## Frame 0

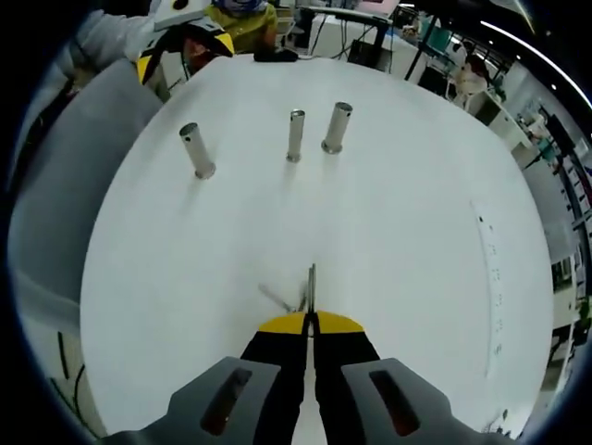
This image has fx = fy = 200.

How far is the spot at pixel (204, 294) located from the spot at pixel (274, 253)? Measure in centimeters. 7.5 cm
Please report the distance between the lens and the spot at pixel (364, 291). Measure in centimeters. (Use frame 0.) 16.6 cm
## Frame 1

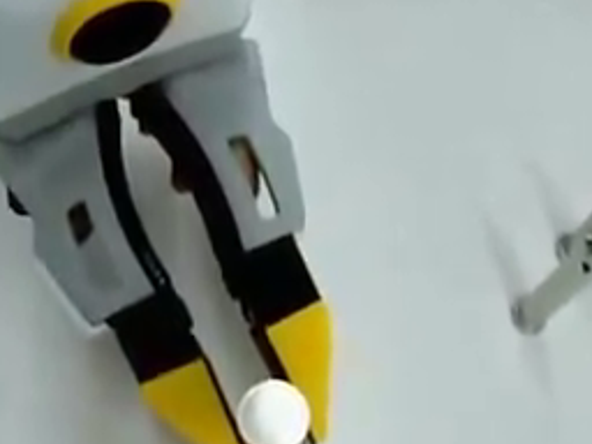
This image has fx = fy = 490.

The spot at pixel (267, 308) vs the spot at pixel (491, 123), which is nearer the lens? the spot at pixel (267, 308)
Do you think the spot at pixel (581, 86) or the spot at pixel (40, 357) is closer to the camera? the spot at pixel (40, 357)
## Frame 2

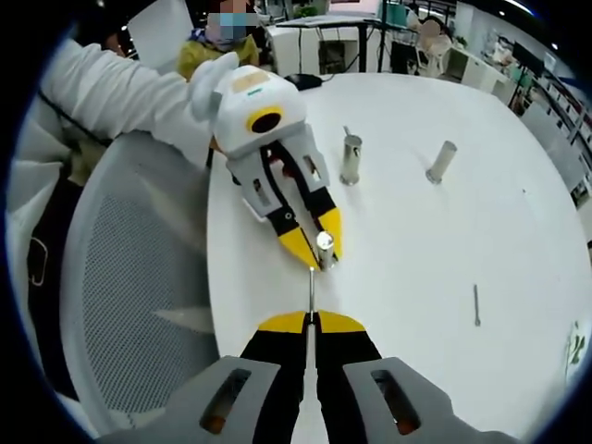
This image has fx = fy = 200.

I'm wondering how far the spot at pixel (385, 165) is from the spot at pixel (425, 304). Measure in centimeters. 18.7 cm
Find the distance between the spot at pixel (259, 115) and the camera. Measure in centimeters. 10.9 cm
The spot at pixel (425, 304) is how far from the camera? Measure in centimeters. 16.4 cm
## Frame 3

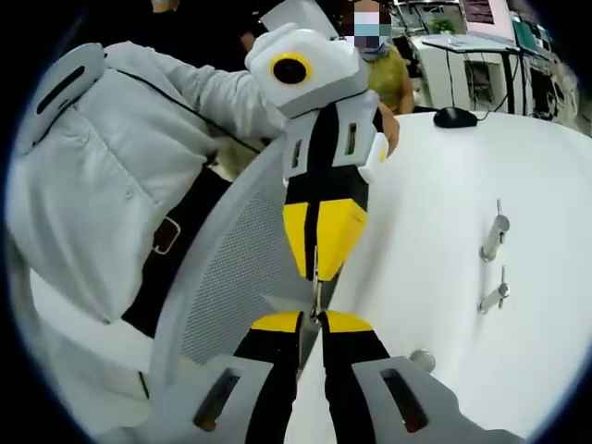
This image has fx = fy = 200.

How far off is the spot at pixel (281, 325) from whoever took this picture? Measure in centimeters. 8.8 cm
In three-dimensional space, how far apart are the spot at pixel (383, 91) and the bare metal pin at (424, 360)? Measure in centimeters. 97.1 cm
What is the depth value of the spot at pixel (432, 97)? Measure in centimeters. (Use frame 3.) 127.5 cm
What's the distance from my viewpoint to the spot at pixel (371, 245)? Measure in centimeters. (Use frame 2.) 20.0 cm
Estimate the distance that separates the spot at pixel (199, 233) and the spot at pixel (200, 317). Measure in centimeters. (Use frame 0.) 7.8 cm
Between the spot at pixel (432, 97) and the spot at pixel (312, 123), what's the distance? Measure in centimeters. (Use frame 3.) 203.6 cm
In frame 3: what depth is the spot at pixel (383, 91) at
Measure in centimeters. 69.9 cm
